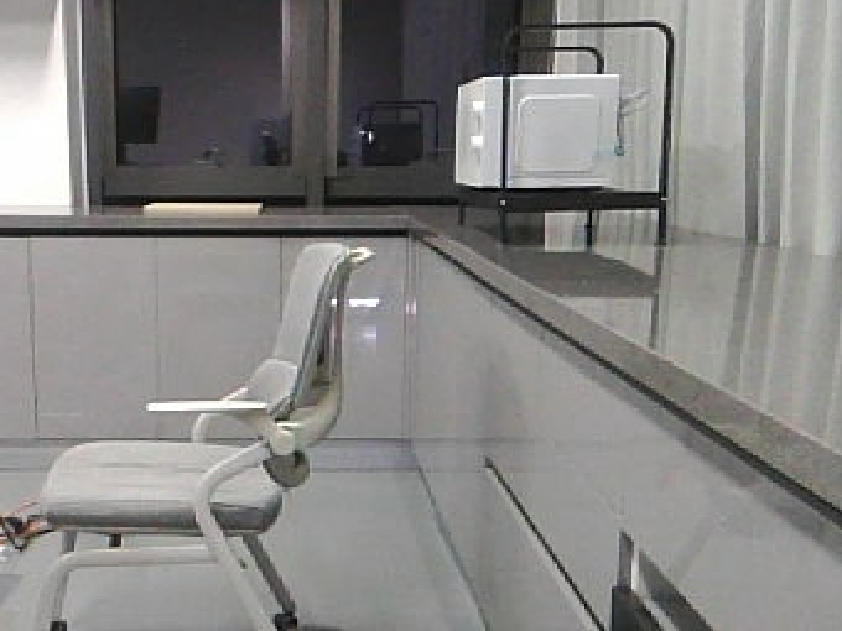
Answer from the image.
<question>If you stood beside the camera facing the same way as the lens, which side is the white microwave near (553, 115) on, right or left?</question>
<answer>right</answer>
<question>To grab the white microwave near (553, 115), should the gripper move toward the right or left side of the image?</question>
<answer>right</answer>
